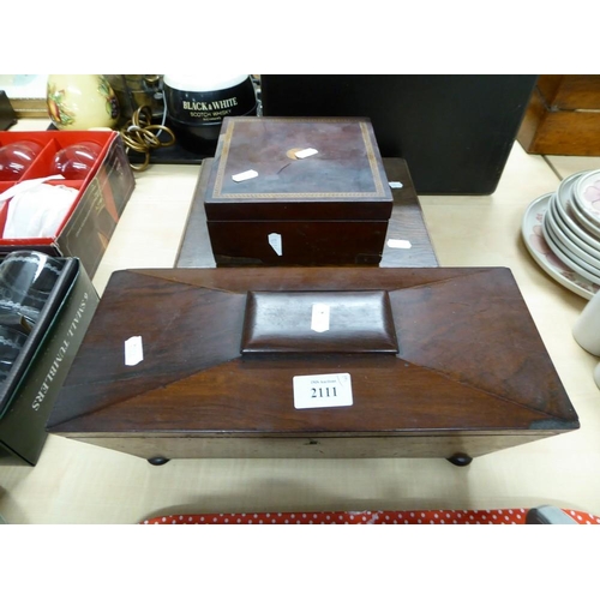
From where this photo was taken, how far away is the price label sticker at (323,390)? In cm, please.
=> 42.1 centimetres or so.
Depth of pixel (5,429) from the viewer? In cm, please.
=> Approximately 46.3 centimetres.
What's the distance to the inlaid mahogany box at (313,365) from the camera position? In cm, please.
=> About 42.9 centimetres from the camera.
